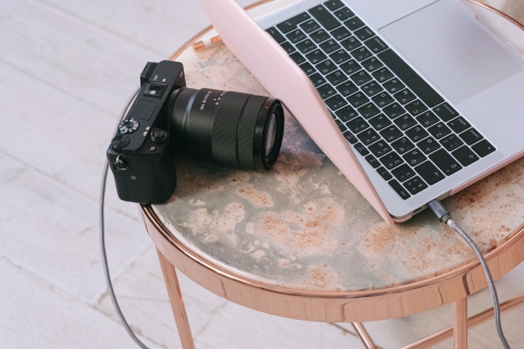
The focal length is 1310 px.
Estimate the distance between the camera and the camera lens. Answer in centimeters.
112.4
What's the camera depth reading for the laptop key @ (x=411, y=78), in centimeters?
122.2
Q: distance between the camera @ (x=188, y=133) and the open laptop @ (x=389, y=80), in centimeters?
19.8
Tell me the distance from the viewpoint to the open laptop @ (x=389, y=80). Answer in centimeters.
122.2
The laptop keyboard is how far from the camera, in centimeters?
120.3
